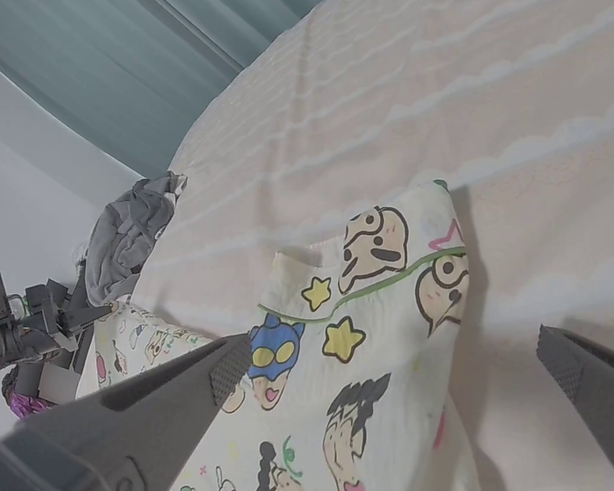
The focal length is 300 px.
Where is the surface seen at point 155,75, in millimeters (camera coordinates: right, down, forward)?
(-912, -902, 1528)

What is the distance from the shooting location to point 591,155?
0.090m

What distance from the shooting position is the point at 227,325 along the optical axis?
277 mm

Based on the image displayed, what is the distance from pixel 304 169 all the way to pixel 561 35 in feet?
0.795

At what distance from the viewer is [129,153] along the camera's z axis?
2.291 m

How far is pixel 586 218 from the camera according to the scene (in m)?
0.087

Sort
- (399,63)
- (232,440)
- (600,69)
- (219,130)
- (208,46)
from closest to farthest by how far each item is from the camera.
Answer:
(600,69) → (232,440) → (399,63) → (219,130) → (208,46)

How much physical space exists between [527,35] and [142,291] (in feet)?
2.497

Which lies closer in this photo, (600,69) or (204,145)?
(600,69)

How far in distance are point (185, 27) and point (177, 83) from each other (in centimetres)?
36.9

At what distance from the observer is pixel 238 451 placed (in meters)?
0.191

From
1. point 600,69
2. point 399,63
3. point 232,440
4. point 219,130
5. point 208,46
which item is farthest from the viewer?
point 208,46

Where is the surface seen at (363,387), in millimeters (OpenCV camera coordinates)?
(22, 63, 130)

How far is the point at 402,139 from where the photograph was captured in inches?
7.74

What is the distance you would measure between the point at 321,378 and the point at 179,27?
1669mm

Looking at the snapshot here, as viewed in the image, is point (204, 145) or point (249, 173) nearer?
point (249, 173)

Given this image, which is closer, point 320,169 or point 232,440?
point 232,440

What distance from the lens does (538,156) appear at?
0.112 metres

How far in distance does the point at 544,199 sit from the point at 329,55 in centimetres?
41.4

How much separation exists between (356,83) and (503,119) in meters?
0.197

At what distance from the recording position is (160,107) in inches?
68.90

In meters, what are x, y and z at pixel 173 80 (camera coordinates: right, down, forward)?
(-0.797, -0.871, 1.545)

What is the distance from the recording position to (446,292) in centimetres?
11.6
